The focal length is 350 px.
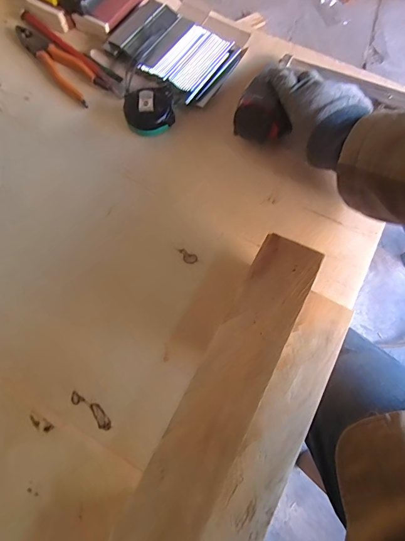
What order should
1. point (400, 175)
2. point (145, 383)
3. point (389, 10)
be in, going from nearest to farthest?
point (400, 175), point (145, 383), point (389, 10)

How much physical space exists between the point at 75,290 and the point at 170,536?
0.279 m

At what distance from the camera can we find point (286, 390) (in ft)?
1.222

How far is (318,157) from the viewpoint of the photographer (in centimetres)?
41.1

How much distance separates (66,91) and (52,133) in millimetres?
71

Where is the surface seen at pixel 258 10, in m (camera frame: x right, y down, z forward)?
(0.231, -1.066, 1.435)

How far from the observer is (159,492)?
0.262m

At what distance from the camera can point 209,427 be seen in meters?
0.279

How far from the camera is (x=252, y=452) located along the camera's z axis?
0.355 metres

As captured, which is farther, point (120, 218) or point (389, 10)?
point (389, 10)

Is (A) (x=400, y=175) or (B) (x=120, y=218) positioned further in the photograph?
(B) (x=120, y=218)

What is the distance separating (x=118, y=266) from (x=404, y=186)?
1.073ft

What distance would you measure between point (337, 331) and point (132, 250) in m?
0.264

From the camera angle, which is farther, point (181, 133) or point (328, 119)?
point (181, 133)

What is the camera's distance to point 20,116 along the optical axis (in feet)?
1.683

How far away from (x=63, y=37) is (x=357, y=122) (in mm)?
480

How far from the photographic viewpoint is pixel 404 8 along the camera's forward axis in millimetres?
1366

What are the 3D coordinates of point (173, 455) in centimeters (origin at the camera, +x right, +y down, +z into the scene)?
(-2.2, 14.5, 27.3)

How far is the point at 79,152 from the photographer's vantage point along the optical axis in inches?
19.58

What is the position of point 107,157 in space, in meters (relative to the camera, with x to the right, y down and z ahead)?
(-0.135, -0.160, 0.495)

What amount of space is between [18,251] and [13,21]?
0.407 m

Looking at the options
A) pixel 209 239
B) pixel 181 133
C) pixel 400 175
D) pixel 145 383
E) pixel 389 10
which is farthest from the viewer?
pixel 389 10

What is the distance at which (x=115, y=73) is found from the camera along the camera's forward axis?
0.527 metres
